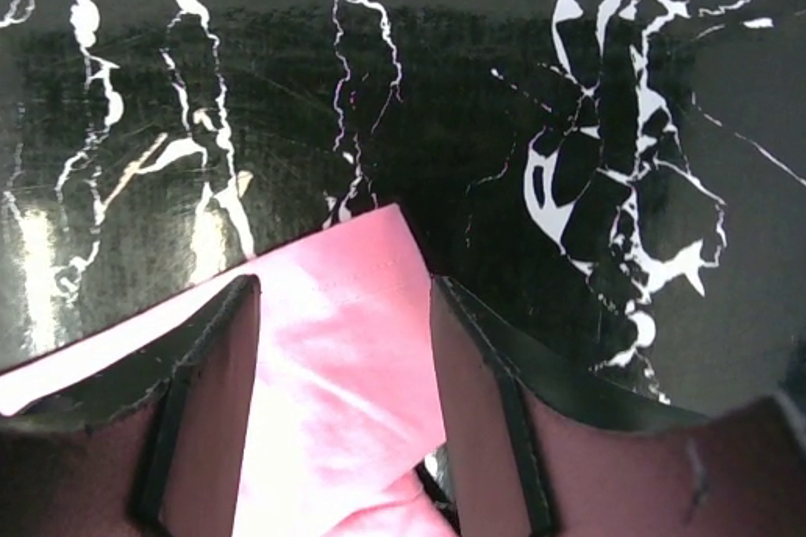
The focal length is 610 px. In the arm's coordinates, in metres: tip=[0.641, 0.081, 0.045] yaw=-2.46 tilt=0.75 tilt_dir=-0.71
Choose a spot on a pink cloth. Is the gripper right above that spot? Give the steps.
Pink cloth: pixel (345, 411)
Where the gripper would land: (355, 269)
Gap right in the picture: about -0.004 m
Gap up in the picture: about -0.041 m
Picture right, in the arm's axes = (cos(yaw), sin(yaw)) = (cos(-2.46), sin(-2.46)) = (-0.777, -0.630)
Picture up, in the arm's axes = (-sin(yaw), cos(yaw)) = (0.630, -0.777)
Move = gap right * picture right + gap up * picture up = -0.004 * (-0.777, -0.630) + (-0.041) * (0.630, -0.777) = (-0.023, 0.034) m
Target = tip + move = (0.641, 0.081) + (-0.023, 0.034) = (0.618, 0.115) m
Length of the move = sqrt((-0.023)^2 + 0.034^2) = 0.041 m
Lined up (within 0.02 m)? 0.041 >= 0.02, so no
